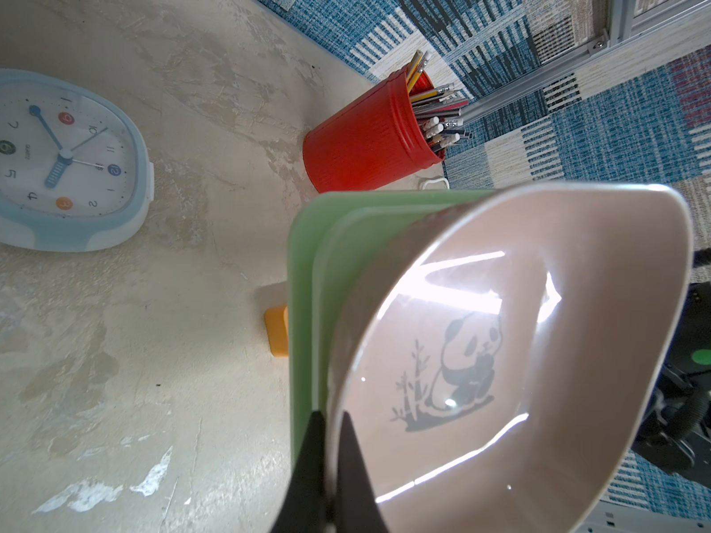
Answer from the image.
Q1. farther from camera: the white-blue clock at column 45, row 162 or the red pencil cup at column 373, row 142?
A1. The red pencil cup.

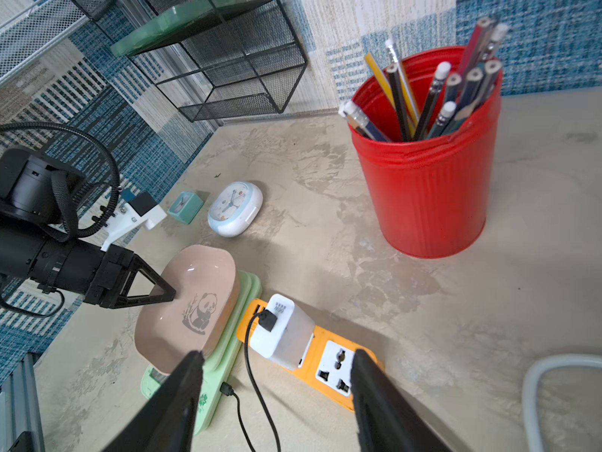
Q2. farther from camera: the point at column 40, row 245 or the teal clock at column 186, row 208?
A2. The teal clock at column 186, row 208.

